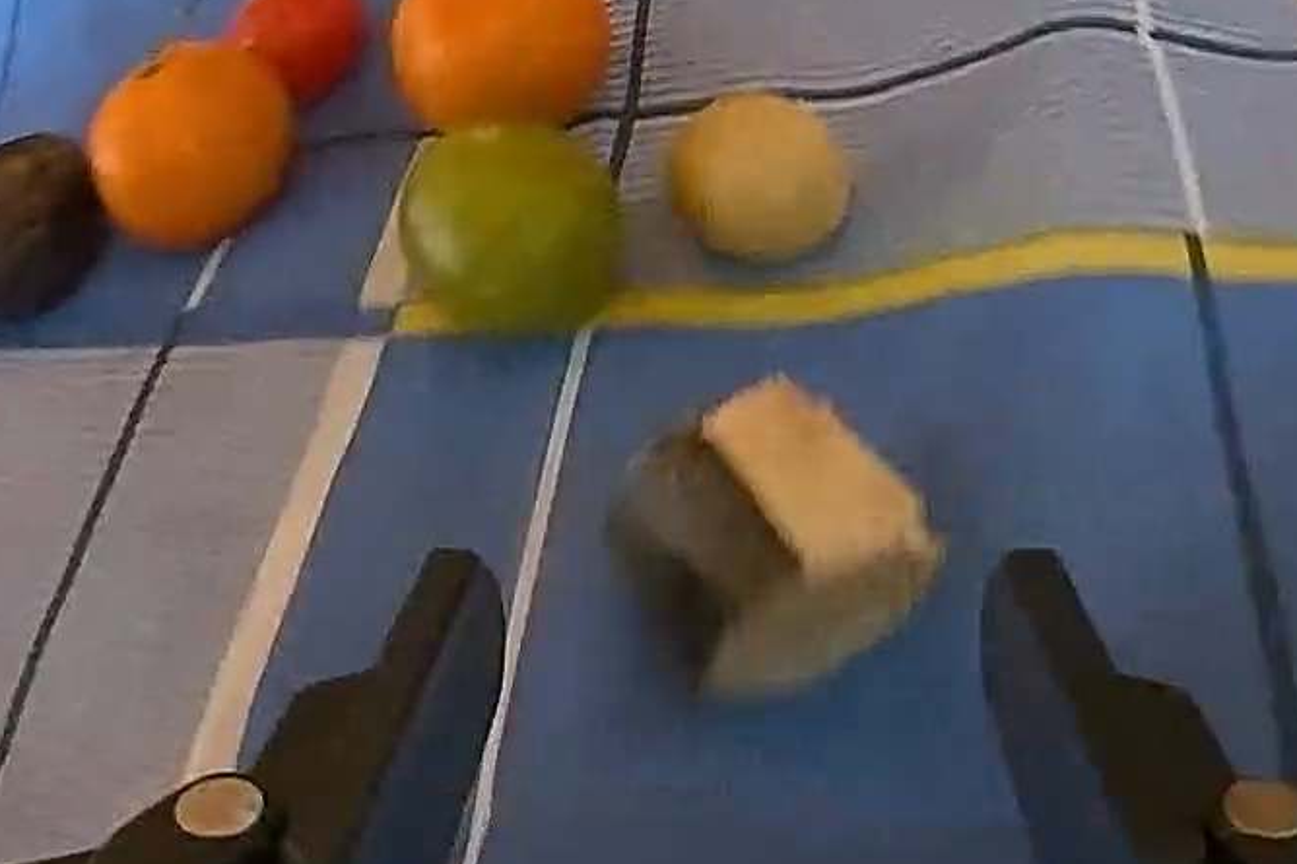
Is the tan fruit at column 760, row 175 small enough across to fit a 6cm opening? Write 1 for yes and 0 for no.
1
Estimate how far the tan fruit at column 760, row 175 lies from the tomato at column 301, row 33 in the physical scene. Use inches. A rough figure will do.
Roughly 4in in a straight line.
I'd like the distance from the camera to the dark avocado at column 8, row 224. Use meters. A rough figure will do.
Maybe 0.20m.
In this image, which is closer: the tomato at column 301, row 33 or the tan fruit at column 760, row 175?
Looks like the tan fruit.
